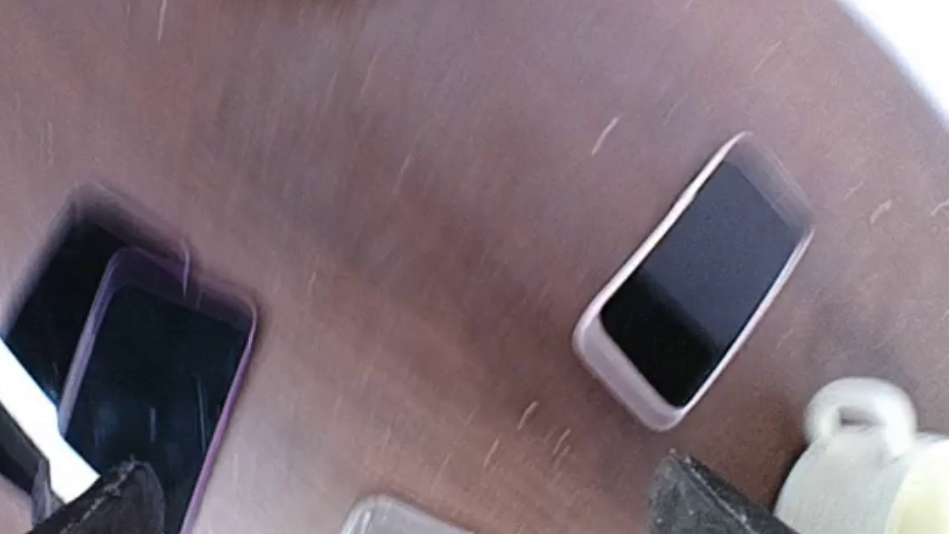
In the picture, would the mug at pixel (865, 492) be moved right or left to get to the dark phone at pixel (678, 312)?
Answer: Left.
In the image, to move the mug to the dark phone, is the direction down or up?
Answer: Up.
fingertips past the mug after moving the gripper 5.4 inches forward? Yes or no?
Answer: Yes.
